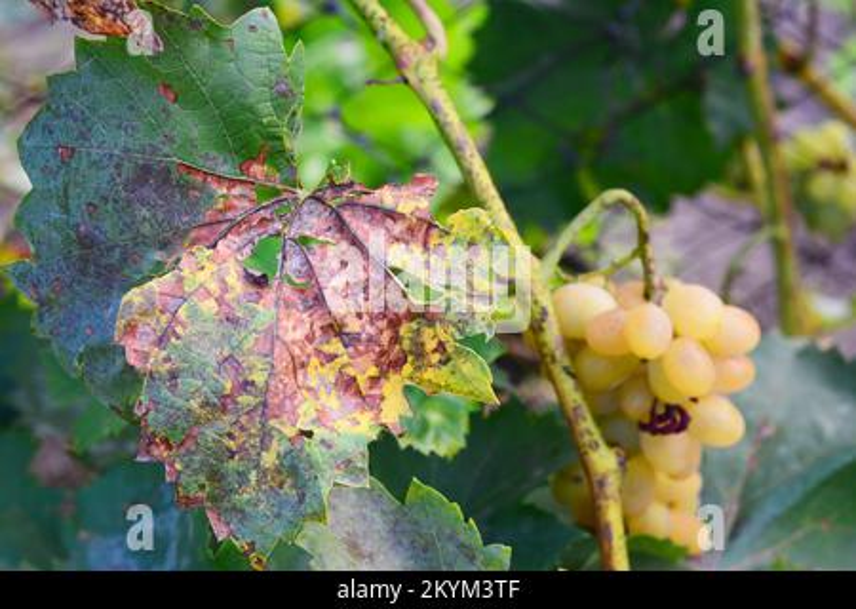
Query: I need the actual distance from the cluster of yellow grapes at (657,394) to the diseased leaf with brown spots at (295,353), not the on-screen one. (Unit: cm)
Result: 16.9
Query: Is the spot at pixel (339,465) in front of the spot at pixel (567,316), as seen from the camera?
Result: yes
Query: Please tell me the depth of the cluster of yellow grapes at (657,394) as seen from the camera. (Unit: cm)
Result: 70.8
